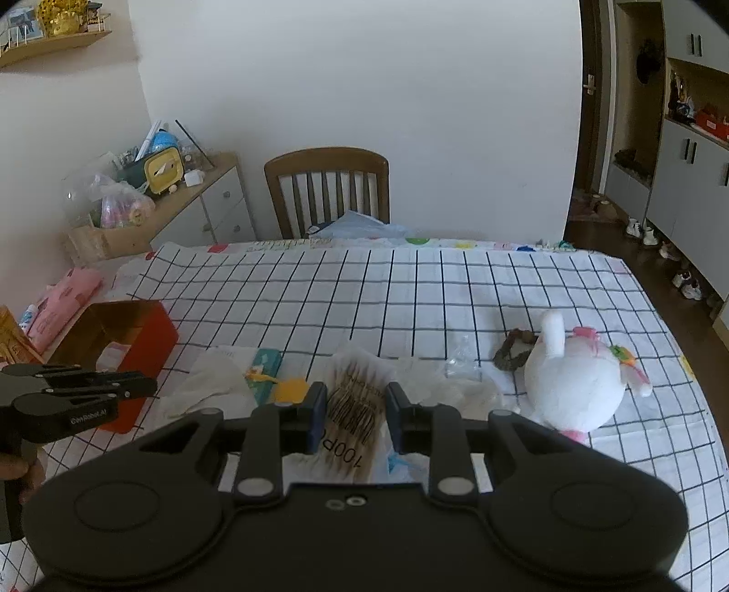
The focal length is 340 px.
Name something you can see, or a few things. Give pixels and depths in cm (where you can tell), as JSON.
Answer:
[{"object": "white plush toy", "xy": [574, 378], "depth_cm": 24.4}, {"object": "wooden chair", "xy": [328, 182], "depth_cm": 114.6}, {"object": "brown hair tie", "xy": [515, 351]}]

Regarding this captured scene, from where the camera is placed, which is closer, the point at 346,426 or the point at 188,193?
the point at 346,426

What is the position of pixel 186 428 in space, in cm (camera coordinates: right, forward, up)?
(-4.6, 7.9, -3.2)

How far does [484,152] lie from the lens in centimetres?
105.2

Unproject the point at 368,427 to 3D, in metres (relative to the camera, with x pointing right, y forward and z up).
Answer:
(0.005, 0.142, -0.051)

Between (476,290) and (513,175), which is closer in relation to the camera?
(476,290)

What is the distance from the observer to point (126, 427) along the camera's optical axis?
324 mm

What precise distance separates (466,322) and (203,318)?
37.3 centimetres

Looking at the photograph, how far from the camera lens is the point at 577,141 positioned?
37.43 inches

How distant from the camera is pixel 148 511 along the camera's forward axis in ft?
0.141

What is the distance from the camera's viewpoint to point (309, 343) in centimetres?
41.6

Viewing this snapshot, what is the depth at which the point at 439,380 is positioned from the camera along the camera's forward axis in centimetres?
35.0

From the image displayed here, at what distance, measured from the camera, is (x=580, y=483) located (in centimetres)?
5.0

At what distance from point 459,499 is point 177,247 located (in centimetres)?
69.7

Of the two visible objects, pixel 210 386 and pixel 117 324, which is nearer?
pixel 210 386

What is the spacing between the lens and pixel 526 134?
98.0 cm

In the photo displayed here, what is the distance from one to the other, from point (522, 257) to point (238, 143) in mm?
1082

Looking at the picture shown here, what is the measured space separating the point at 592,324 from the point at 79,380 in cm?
58.3
